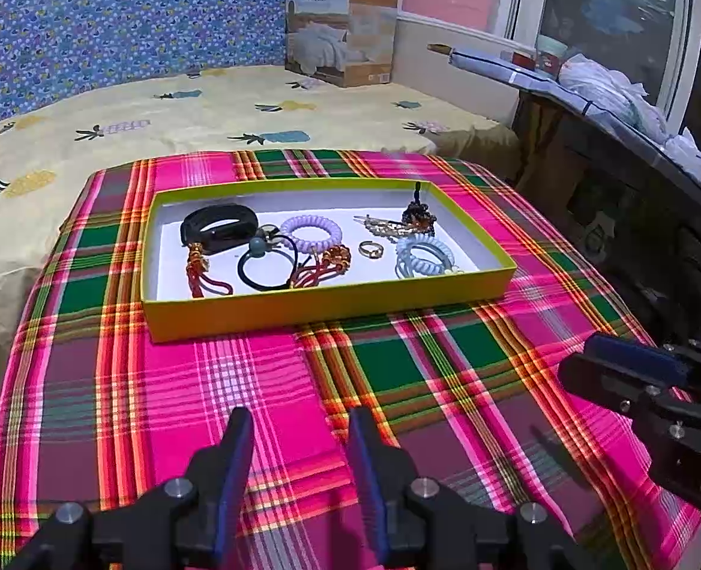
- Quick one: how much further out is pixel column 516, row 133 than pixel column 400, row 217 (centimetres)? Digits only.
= 83.3
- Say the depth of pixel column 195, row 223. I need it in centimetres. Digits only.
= 27.8
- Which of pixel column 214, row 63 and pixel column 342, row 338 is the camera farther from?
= pixel column 214, row 63
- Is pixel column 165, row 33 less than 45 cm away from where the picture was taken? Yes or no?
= no
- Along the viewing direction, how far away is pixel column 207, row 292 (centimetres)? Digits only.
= 24.2
